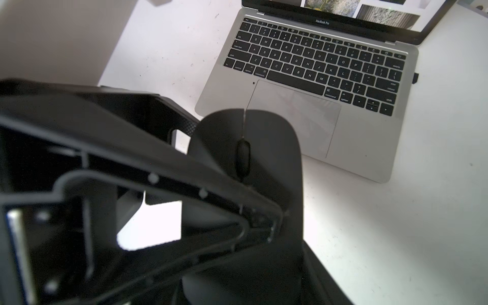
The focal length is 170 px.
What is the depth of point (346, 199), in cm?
23.9
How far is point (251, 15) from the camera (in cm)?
32.7
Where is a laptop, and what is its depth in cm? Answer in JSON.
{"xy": [317, 61], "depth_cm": 28.4}
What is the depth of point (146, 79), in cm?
32.7
